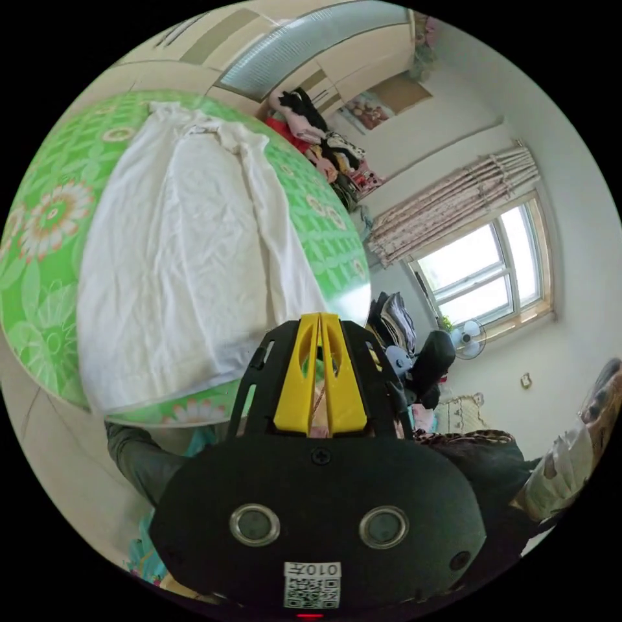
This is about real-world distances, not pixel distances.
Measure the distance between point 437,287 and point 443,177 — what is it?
1.663 m

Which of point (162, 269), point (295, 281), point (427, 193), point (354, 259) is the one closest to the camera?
point (162, 269)

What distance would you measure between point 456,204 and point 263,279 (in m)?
2.180

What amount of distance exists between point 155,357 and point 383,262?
2.223 meters

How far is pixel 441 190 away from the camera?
1290 mm

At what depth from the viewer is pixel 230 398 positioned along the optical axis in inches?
6.66

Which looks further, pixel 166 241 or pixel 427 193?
pixel 427 193

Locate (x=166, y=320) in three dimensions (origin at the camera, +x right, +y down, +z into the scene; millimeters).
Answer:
(-142, 3, 142)

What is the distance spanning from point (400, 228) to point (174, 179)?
202.9cm

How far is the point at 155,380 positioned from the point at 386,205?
2.303 m

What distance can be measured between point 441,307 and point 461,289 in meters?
0.440

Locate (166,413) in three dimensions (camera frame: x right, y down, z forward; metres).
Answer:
(-0.130, 0.086, 0.115)

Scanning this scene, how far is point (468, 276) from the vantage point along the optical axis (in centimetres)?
212.3

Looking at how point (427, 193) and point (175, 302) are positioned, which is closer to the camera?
point (175, 302)

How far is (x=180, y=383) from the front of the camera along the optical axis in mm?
134

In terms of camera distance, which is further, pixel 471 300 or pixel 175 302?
pixel 471 300

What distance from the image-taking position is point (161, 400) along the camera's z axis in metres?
0.114

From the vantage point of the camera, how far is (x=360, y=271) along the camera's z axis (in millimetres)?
597

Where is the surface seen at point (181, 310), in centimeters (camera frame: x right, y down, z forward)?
(-13.4, -0.7, 15.8)

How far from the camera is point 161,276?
145 mm

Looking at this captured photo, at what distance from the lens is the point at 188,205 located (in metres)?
0.193

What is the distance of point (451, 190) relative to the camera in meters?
1.227

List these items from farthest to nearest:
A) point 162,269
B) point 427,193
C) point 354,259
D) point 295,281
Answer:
point 427,193, point 354,259, point 295,281, point 162,269
